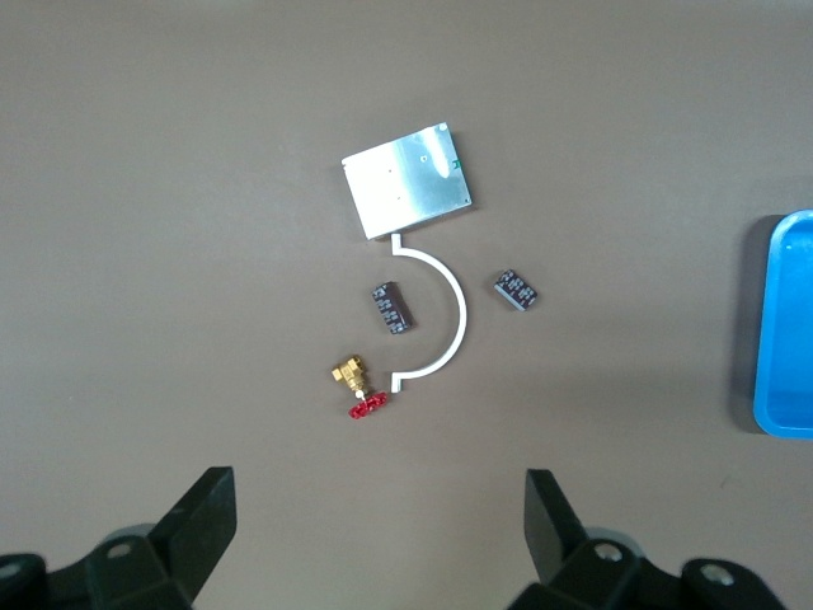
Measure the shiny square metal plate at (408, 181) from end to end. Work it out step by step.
Actual size ≈ 12.9 cm
Endpoints: (354, 199), (459, 163)
Apparent size = √((459 - 354)² + (199 - 163)²) = 111 px
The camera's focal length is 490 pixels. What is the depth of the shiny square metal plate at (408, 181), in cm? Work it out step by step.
Distance from the camera = focal length × actual size / apparent size = 490 × 12.9 / 111 = 56.9 cm
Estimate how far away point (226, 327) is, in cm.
65.7
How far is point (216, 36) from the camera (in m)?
0.61
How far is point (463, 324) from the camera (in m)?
0.61
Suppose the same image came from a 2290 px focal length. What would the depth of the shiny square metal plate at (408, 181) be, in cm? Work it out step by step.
Distance from the camera = focal length × actual size / apparent size = 2290 × 12.9 / 111 = 266.1 cm
